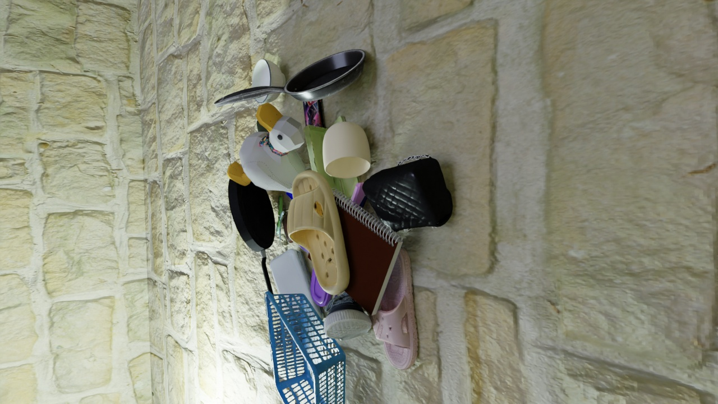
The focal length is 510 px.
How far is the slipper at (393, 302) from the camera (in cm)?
100.4
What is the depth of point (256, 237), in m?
1.355
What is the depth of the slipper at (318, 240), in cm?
101.7
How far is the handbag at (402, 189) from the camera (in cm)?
93.4
